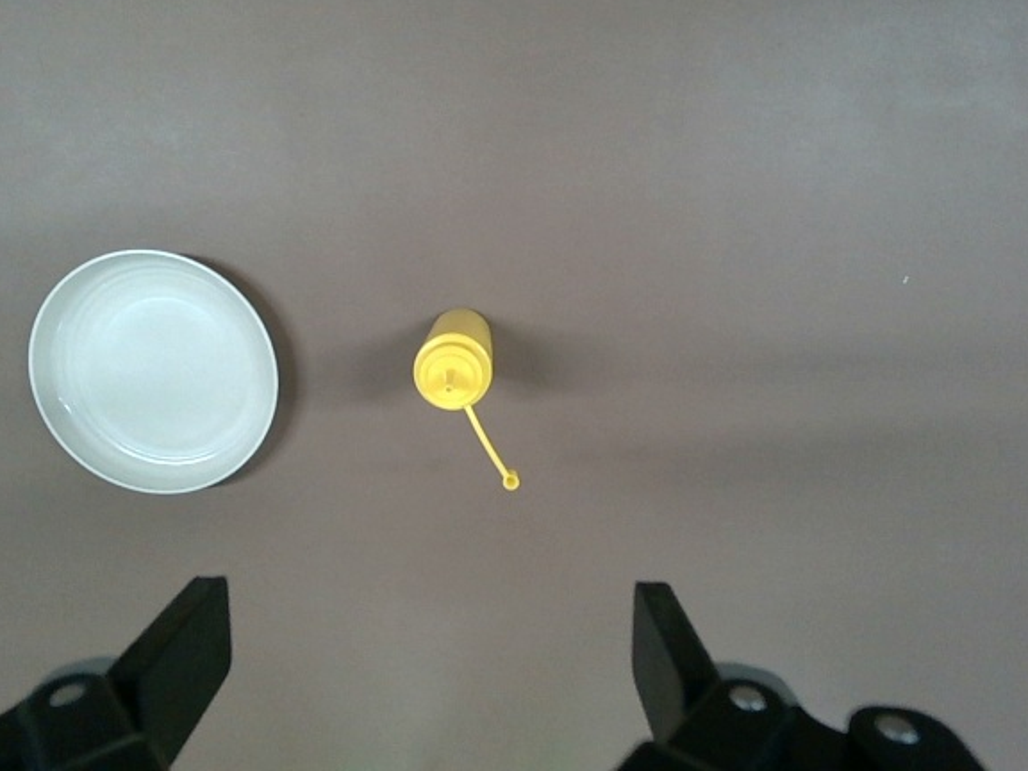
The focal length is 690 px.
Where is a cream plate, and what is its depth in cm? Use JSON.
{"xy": [154, 382], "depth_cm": 56.3}
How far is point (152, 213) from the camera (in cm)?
54.2
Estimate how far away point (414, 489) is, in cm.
58.1
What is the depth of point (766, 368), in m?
0.556
